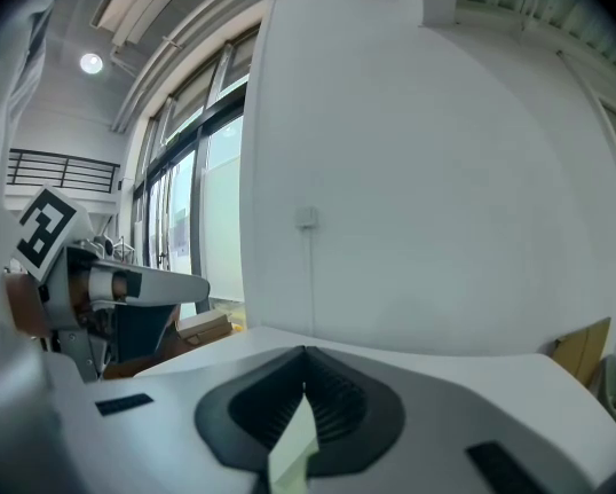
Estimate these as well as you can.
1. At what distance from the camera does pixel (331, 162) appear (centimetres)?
69.3
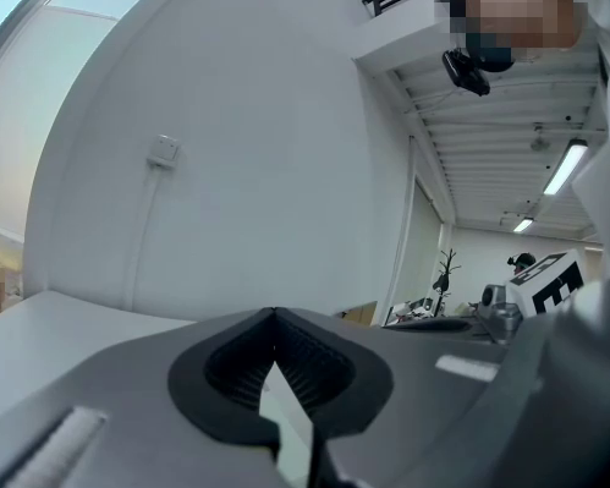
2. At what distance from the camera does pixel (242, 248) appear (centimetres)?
67.0
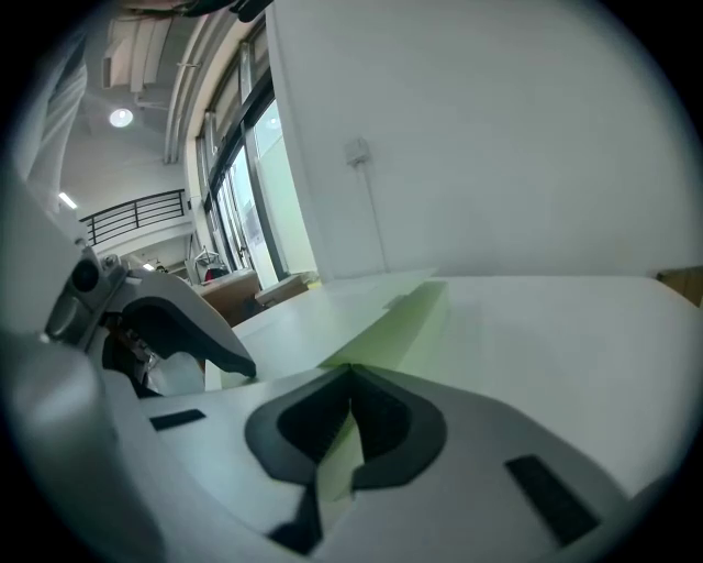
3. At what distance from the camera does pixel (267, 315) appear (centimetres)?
56.0
